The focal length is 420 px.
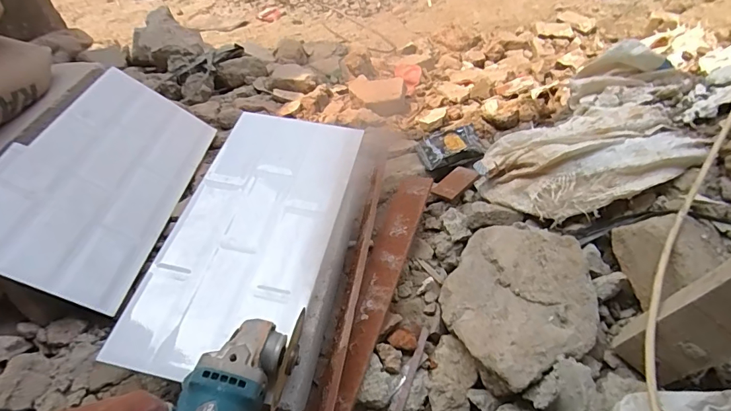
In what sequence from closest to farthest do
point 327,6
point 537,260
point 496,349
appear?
1. point 496,349
2. point 537,260
3. point 327,6

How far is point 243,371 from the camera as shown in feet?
1.228

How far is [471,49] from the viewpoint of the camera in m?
1.203

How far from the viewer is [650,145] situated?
53.0cm

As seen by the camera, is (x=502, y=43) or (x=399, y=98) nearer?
(x=399, y=98)

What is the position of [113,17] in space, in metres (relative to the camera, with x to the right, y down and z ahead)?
(-0.951, -0.710, 1.591)

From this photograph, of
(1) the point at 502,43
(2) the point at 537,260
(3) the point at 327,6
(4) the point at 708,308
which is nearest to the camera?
(4) the point at 708,308

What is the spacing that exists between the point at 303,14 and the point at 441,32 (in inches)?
18.89

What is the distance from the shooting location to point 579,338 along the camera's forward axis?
1.434 ft

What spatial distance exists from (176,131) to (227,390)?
511mm

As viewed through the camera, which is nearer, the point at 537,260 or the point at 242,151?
the point at 537,260

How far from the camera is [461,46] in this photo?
1.209 meters

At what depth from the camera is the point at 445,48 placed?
120.6 centimetres

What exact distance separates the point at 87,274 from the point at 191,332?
0.600 feet

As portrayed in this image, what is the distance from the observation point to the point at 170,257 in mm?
516

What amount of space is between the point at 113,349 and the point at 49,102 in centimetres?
48.7

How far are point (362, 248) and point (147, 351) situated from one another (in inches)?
10.60

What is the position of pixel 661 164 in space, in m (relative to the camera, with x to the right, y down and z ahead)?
(0.357, -0.050, 0.508)

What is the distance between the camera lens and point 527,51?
3.874 feet

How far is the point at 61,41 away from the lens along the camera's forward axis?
106.0 centimetres

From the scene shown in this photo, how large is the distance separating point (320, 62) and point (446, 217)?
0.754 m

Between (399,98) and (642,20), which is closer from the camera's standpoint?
(399,98)

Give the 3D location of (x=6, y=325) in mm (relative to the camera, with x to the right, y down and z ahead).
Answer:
(-448, 150, 526)
